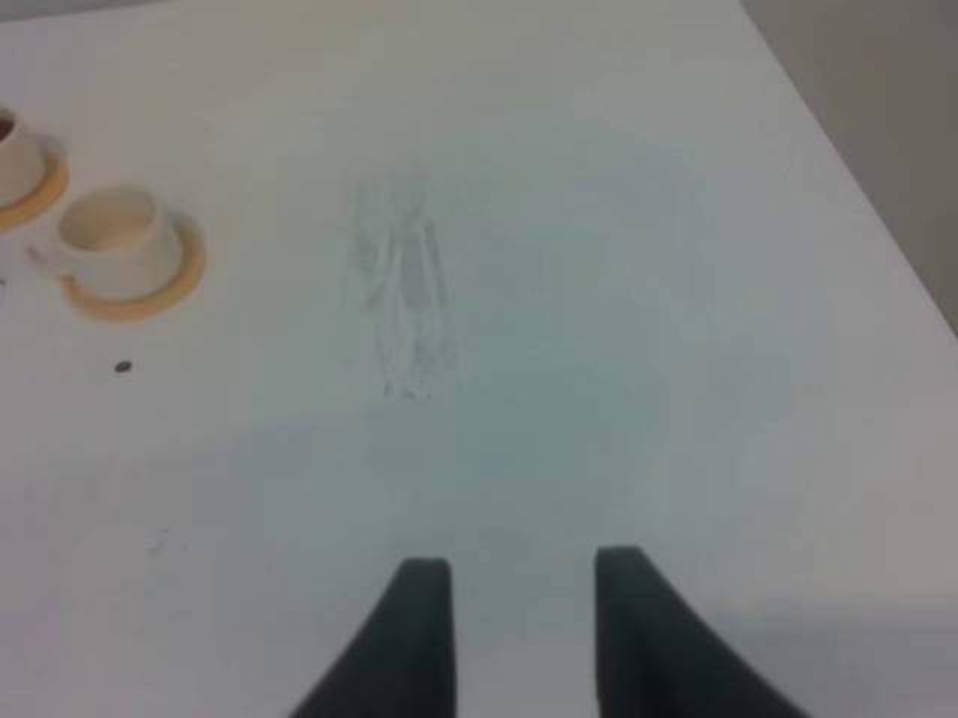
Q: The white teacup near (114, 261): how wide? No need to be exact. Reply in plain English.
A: 6 cm wide.
